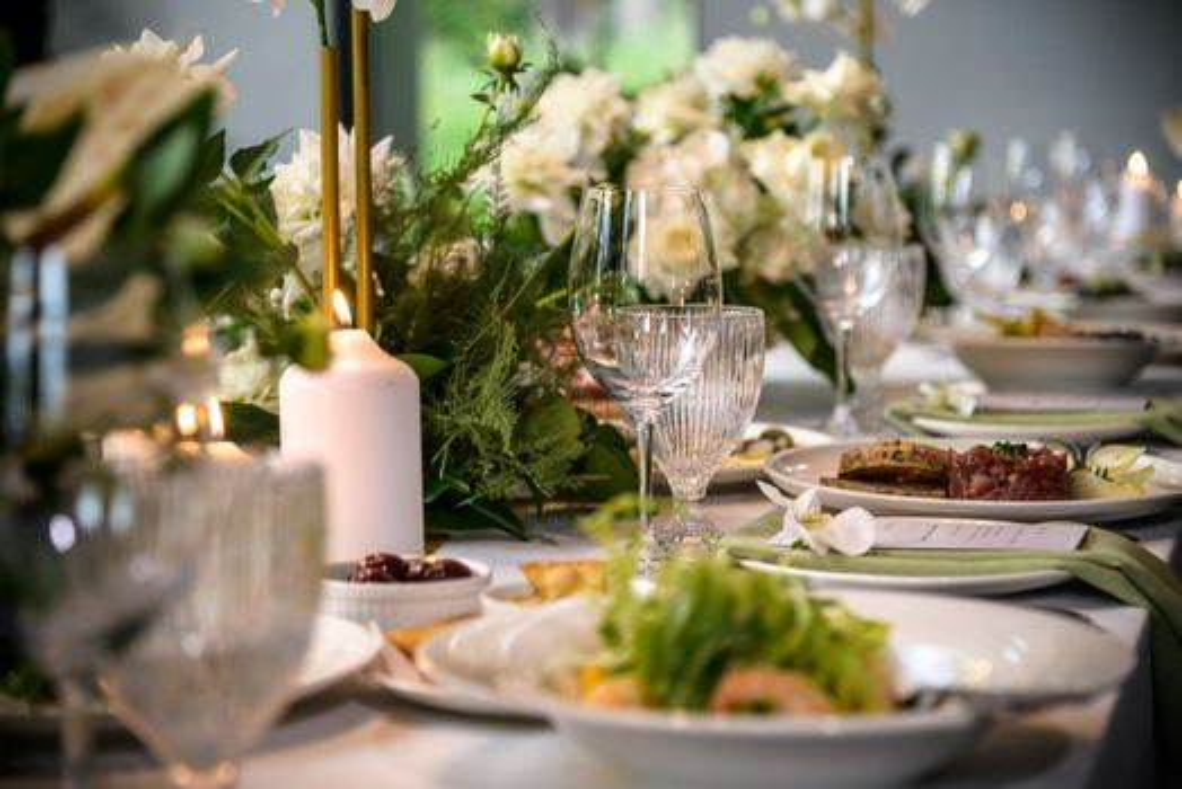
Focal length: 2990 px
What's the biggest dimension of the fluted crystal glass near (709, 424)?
Probably 0.15 m.

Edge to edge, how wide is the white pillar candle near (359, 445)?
roughly 0.08 m

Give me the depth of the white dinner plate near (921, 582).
It's roughly 1.60 m from the lens.

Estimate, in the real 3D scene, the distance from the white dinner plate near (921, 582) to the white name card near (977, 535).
That's roughly 0.14 m.

